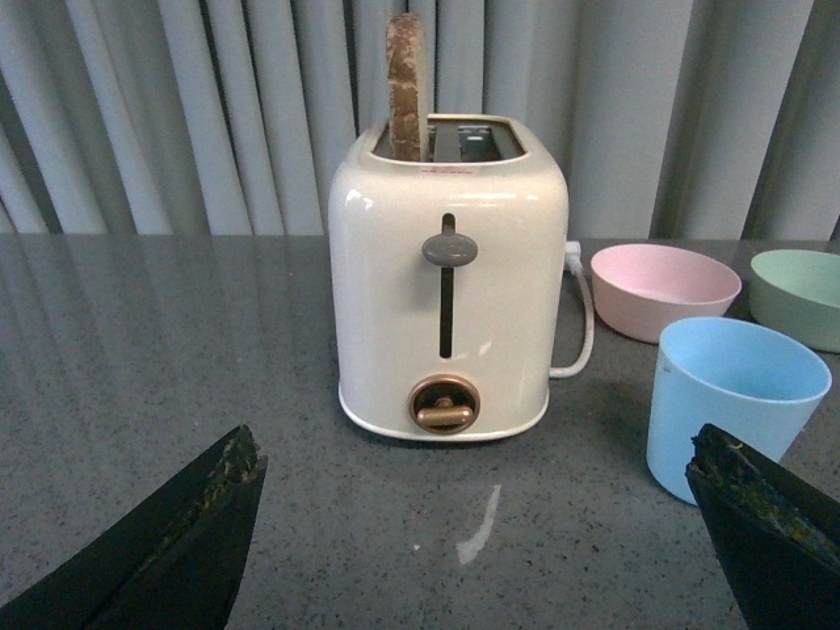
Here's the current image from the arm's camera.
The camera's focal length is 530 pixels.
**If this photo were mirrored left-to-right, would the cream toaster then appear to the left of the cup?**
no

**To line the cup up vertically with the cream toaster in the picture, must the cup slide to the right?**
no

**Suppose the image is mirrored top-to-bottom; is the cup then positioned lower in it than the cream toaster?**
no

